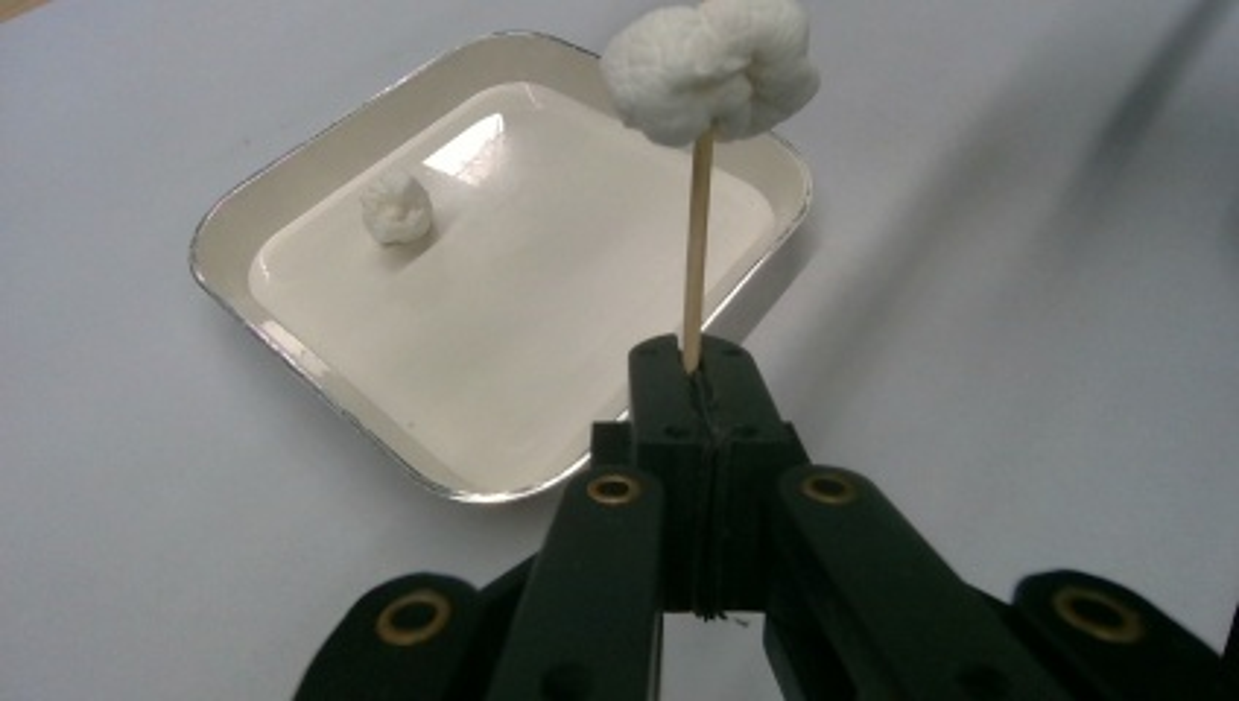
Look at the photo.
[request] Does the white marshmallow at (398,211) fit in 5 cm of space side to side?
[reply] Yep.
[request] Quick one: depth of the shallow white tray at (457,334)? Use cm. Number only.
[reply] 18.8
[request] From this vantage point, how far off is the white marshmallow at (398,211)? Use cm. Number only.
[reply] 19.4
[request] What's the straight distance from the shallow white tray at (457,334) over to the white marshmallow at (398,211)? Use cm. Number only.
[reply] 4.3
